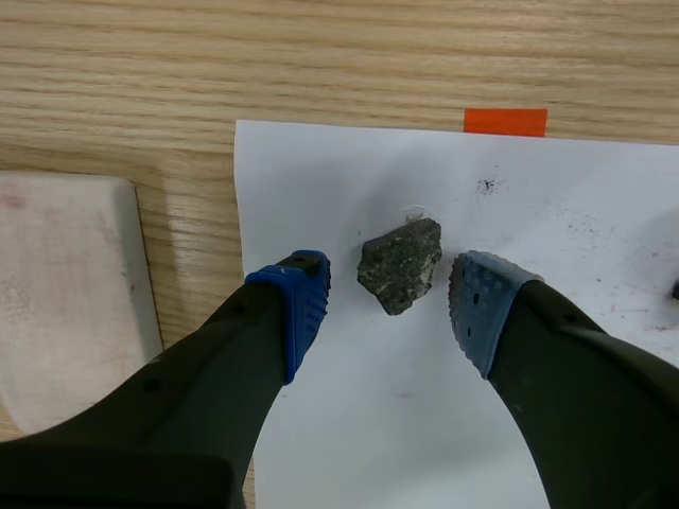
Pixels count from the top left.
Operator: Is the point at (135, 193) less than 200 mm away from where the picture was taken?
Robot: yes
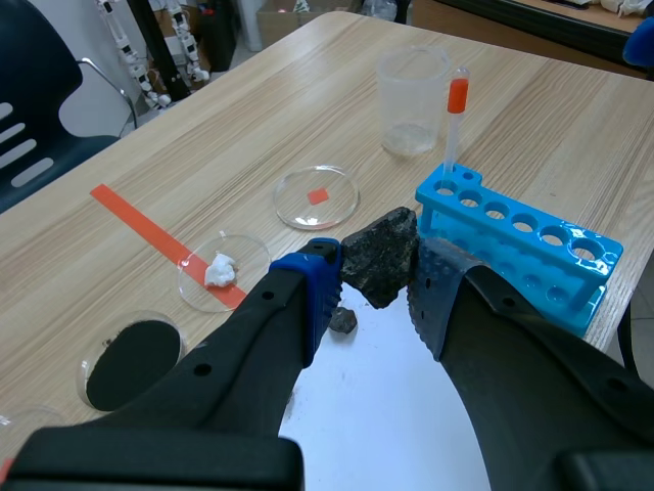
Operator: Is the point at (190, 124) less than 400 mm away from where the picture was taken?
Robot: no
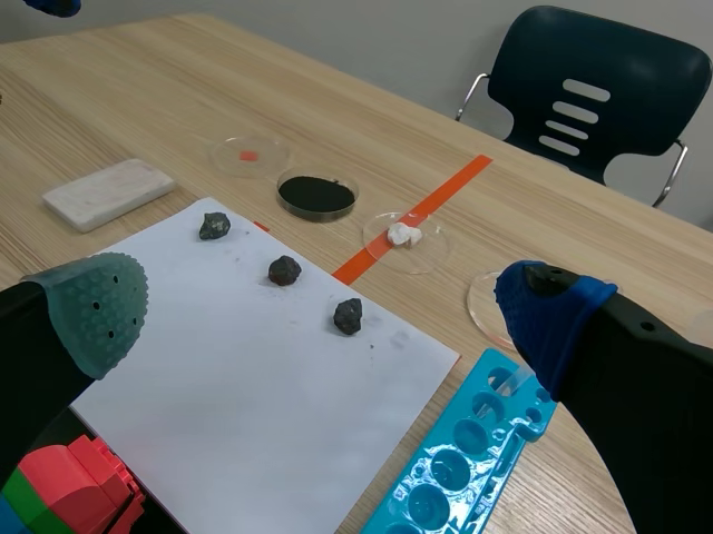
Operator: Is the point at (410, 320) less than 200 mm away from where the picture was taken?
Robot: no
